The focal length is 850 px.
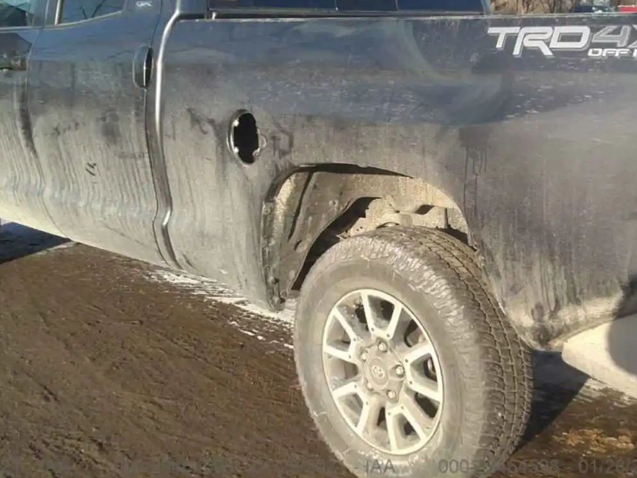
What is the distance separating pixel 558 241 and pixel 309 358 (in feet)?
3.80

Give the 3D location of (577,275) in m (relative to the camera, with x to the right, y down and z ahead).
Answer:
(0.70, 0.10, 2.24)

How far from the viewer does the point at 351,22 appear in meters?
2.80

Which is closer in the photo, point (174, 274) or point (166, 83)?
point (166, 83)

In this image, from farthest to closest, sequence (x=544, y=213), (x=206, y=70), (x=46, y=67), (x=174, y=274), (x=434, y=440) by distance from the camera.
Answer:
1. (x=174, y=274)
2. (x=46, y=67)
3. (x=206, y=70)
4. (x=434, y=440)
5. (x=544, y=213)

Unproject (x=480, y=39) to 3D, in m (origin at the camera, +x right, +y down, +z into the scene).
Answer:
(0.47, -0.58, 2.42)

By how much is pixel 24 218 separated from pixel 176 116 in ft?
5.45

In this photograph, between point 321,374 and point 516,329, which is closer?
point 516,329

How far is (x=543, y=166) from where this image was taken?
2.23 metres

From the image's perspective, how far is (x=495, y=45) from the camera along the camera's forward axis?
7.80ft

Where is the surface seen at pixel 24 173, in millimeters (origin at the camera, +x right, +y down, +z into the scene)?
(-1444, -327, 4428)

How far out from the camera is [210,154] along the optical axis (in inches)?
127

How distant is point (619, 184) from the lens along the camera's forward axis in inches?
82.3

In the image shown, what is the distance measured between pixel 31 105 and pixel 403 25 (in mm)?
2228

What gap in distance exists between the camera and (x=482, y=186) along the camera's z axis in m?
2.40

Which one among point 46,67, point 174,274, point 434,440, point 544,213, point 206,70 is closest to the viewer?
point 544,213

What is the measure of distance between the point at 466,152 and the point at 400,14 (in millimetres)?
1752

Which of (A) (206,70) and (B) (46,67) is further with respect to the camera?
(B) (46,67)

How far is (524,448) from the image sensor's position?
10.6 feet

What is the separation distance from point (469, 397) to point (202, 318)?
249 cm

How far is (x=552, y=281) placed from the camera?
7.55ft

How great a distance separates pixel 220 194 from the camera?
3253 mm

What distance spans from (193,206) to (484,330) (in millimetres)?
1367
